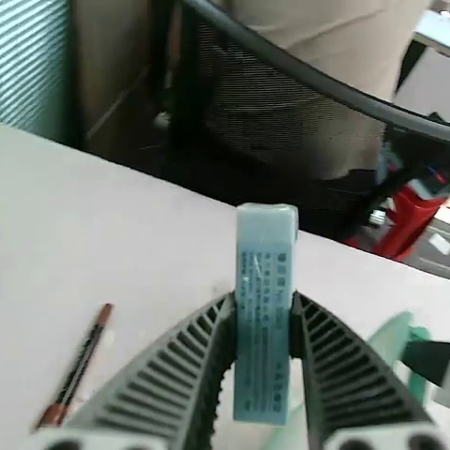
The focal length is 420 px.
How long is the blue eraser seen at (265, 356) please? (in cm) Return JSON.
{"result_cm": 6.6}
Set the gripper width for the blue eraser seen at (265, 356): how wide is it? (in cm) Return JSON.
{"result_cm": 1.5}
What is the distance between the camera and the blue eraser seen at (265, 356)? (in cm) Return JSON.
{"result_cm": 12.7}
